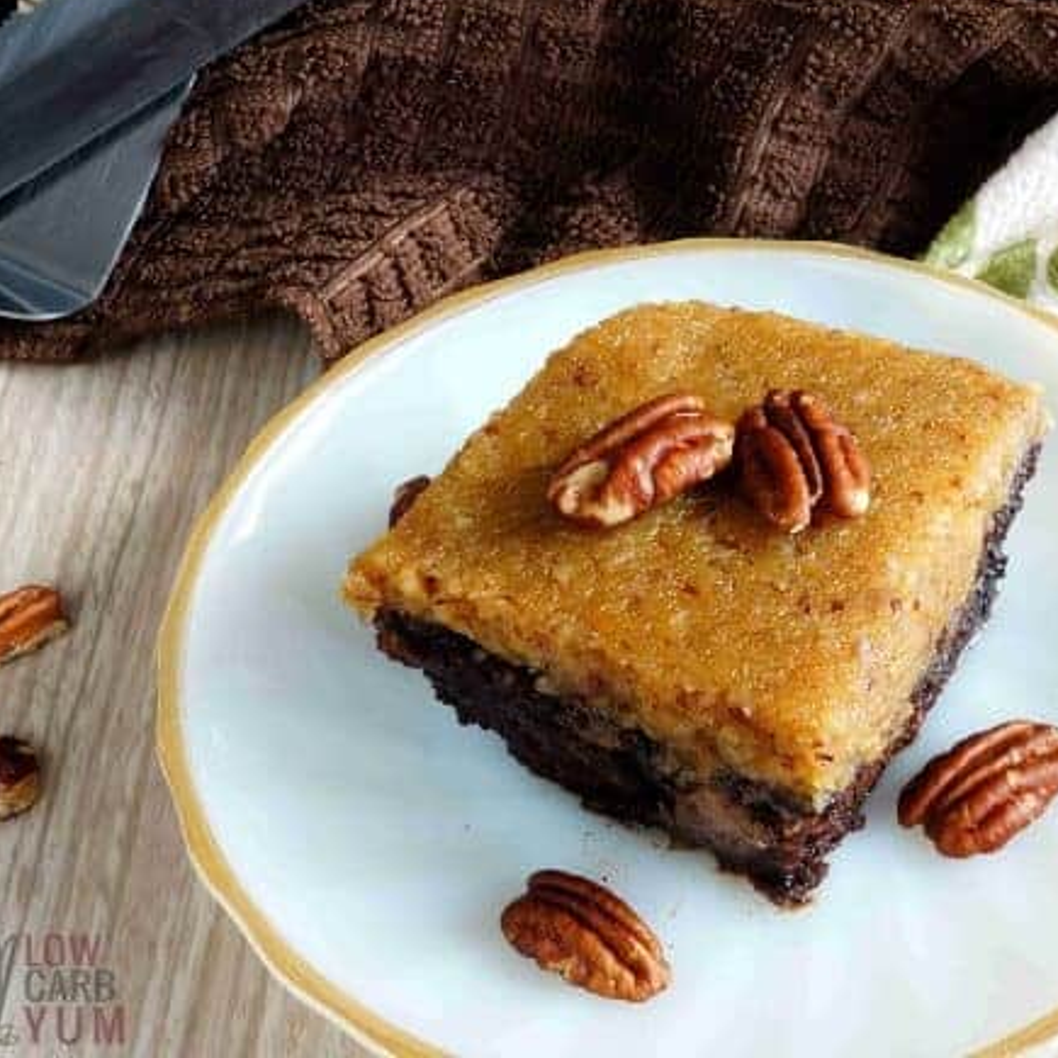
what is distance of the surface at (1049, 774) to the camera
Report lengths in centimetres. The surface at (1049, 774) sits about 41.1 centimetres away.
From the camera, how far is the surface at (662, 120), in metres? Close to 0.525 metres.
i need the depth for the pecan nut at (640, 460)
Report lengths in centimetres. 39.6 centimetres.
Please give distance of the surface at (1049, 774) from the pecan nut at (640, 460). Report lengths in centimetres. I'd say 8.0 centimetres.
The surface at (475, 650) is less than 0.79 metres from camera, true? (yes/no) yes
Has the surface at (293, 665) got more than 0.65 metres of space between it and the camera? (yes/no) no
